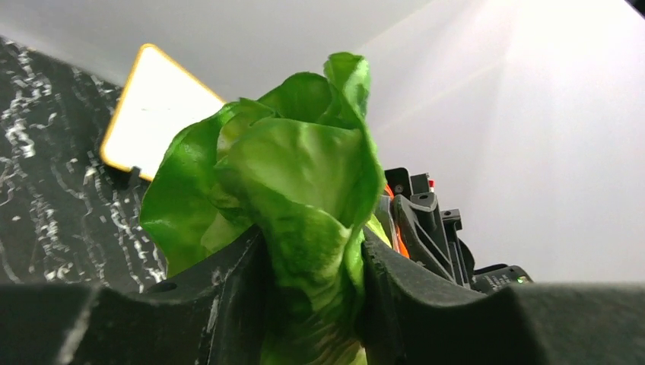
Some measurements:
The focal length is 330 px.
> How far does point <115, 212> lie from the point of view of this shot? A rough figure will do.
48 centimeters
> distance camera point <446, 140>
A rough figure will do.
79 centimeters
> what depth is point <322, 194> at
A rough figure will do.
10 centimeters
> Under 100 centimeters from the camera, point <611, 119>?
yes
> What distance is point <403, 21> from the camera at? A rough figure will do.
86 centimeters
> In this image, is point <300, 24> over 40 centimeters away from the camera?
yes
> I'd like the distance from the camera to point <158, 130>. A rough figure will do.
55 centimeters
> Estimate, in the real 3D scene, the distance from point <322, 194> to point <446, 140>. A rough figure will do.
76 centimeters
